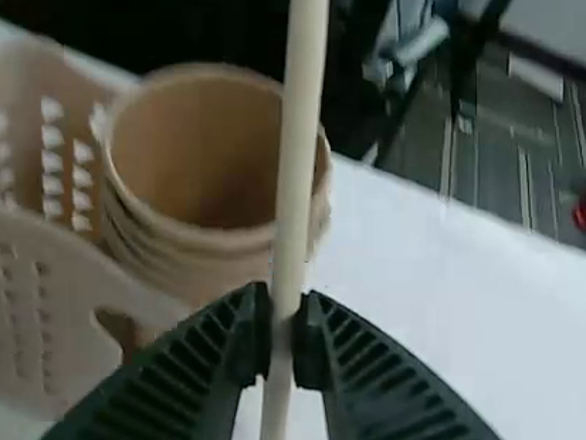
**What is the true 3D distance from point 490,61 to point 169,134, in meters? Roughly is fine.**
Roughly 1.79 meters

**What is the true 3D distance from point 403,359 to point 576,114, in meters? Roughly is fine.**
Roughly 1.90 meters

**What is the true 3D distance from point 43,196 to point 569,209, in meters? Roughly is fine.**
Roughly 1.45 meters

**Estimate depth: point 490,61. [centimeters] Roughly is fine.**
Roughly 186 centimeters

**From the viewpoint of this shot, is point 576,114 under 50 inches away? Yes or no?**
No

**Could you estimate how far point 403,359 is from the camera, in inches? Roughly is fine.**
Roughly 4 inches

